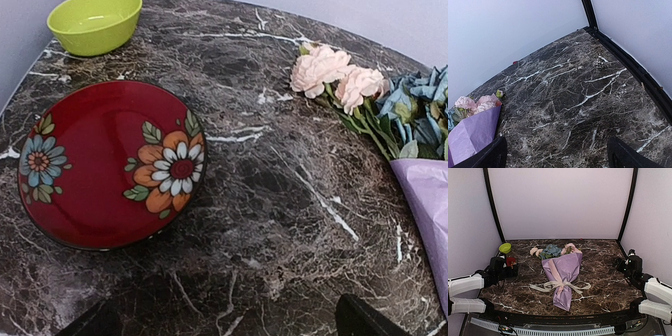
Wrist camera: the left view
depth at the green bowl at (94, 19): 28.3 centimetres.
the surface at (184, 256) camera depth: 18.3 centimetres.
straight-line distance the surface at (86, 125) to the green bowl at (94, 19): 17.5 centimetres.
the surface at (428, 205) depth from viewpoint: 19.7 centimetres.
